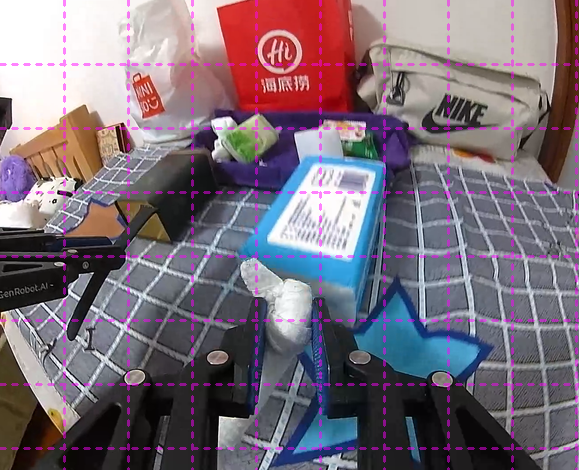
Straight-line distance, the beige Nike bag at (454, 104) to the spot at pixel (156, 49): 539 mm.
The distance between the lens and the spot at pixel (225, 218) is 317 mm.
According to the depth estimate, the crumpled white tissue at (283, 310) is 110 mm from the camera.
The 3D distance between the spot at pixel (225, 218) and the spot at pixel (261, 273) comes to 204 mm.
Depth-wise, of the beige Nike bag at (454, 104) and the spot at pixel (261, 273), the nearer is the spot at pixel (261, 273).
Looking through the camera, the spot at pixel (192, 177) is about 310 mm away.
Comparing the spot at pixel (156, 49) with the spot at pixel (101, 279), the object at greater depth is the spot at pixel (156, 49).
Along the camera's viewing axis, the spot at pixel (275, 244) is 195 mm out.
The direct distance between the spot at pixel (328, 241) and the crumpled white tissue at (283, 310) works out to 90 mm.
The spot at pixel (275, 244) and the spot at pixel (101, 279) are 141 mm apart.
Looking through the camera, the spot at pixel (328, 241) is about 190 mm away.
